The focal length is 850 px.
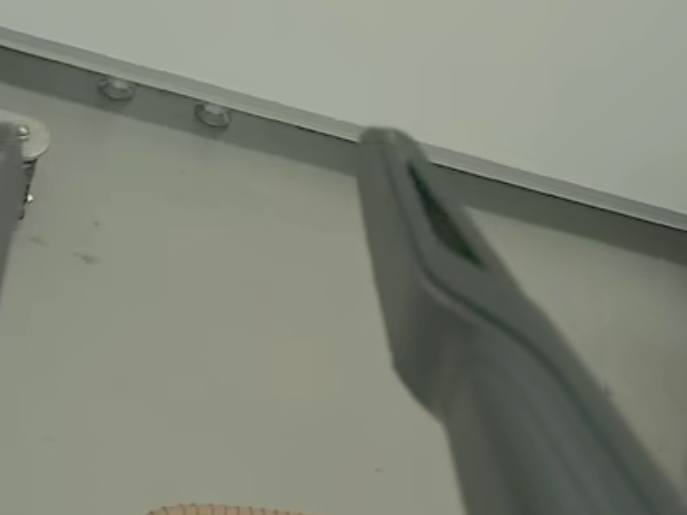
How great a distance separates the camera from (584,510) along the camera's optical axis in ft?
0.234

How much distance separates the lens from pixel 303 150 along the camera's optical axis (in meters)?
0.877

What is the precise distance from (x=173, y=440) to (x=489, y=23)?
0.423 m

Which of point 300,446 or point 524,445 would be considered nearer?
point 524,445

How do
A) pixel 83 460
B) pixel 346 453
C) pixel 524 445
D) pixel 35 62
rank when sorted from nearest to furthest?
pixel 524 445 < pixel 83 460 < pixel 346 453 < pixel 35 62

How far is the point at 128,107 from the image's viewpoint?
80.9cm

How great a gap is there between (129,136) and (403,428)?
35.3 centimetres

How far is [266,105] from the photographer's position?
0.775 meters

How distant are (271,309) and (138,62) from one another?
0.246m

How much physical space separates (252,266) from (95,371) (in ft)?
0.596

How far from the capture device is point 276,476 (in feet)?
2.081

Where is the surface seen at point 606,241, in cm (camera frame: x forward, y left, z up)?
(97.7, -27.5, 2.3)

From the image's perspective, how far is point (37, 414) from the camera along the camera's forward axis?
0.580 m

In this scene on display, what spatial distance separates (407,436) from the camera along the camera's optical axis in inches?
27.77

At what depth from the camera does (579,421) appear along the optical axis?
0.077m

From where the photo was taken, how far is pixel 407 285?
93 mm

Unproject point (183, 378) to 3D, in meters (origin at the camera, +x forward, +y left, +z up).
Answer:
(0.649, 0.120, -0.090)

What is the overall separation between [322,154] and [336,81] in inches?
5.39

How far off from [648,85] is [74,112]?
1.713ft

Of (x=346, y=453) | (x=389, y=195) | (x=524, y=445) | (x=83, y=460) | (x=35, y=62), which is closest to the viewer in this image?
(x=524, y=445)

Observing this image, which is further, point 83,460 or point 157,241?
point 157,241

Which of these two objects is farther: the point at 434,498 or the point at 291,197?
the point at 291,197

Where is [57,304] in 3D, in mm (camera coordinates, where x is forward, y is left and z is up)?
(639, 219, -38)
